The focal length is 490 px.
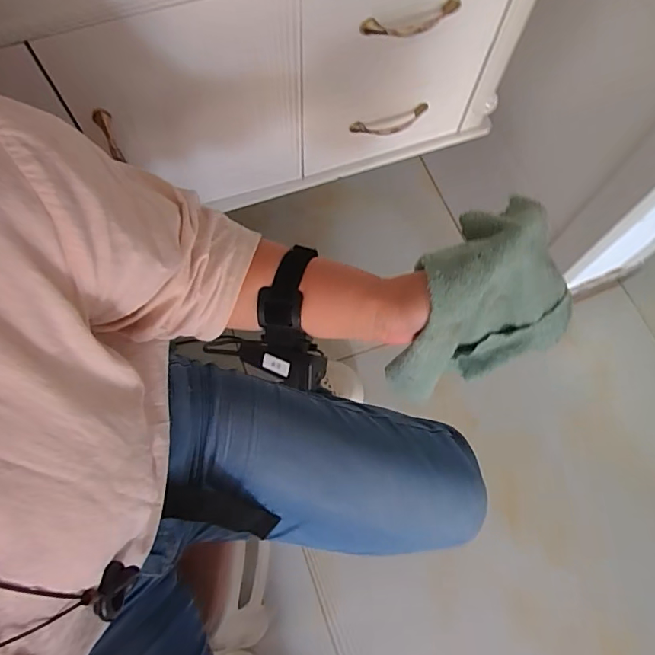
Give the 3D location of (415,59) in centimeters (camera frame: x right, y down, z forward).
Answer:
(10.6, -32.5, 60.8)

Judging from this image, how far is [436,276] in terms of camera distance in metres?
0.330

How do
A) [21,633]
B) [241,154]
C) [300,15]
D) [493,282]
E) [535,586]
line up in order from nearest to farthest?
[21,633]
[493,282]
[300,15]
[241,154]
[535,586]

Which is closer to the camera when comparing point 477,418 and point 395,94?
point 395,94

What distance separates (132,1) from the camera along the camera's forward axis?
0.424 metres

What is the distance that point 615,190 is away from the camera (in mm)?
658

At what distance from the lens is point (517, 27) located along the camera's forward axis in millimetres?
633

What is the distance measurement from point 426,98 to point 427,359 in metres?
0.456

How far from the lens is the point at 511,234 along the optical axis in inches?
12.86

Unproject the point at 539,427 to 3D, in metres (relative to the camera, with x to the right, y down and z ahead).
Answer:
(0.428, 0.204, 1.008)

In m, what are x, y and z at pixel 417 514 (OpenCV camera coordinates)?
(0.095, 0.198, 0.518)

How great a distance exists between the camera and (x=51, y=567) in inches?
9.45

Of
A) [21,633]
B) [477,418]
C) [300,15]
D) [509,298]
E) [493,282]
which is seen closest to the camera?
[21,633]

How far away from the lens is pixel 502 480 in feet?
3.294

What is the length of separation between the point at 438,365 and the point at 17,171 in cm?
30.8

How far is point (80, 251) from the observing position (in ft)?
0.738

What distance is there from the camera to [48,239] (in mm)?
207

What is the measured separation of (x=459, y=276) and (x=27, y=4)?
40.6 cm

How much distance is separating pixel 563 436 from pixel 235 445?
0.742 m

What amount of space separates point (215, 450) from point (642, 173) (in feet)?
1.965

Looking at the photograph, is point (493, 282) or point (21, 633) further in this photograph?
point (493, 282)

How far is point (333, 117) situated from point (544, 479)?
78.0 cm
